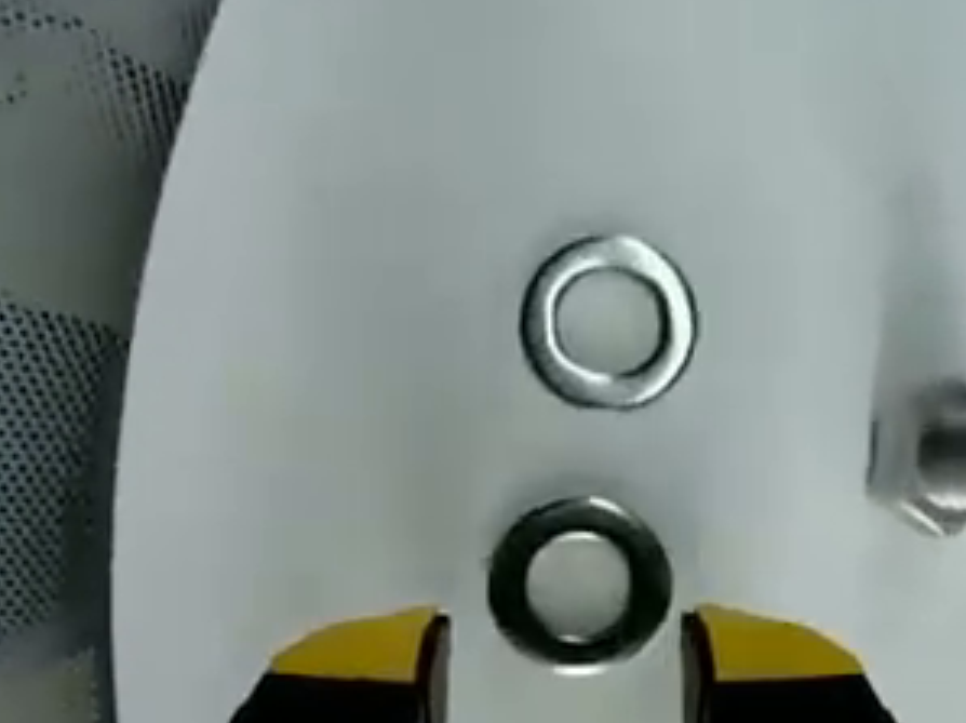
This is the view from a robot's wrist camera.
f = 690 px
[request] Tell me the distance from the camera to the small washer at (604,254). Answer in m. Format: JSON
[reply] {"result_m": 0.143}
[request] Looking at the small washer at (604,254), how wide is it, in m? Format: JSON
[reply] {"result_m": 0.036}
